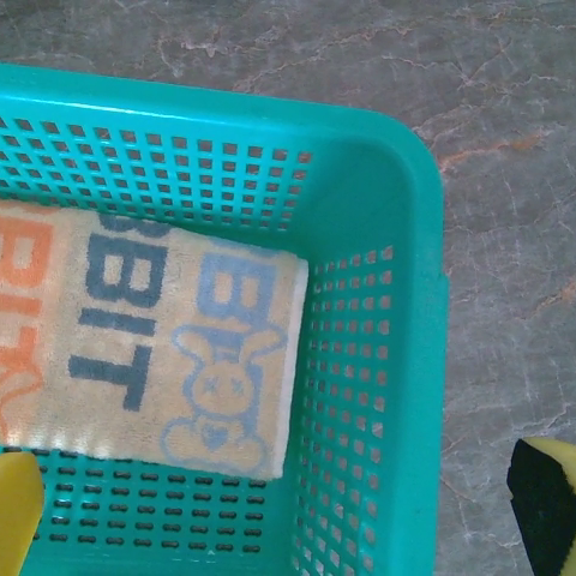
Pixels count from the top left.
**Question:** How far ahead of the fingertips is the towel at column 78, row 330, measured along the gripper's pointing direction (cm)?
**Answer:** about 14.2 cm

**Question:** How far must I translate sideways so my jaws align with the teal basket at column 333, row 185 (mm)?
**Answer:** right 27 mm

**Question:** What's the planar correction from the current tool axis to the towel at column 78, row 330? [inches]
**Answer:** left 4.0 in; down 2.2 in

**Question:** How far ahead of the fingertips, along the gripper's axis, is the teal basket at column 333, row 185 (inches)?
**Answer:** about 5.7 in

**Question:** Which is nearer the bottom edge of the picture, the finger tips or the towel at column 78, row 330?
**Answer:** the finger tips

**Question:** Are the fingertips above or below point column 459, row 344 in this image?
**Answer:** below

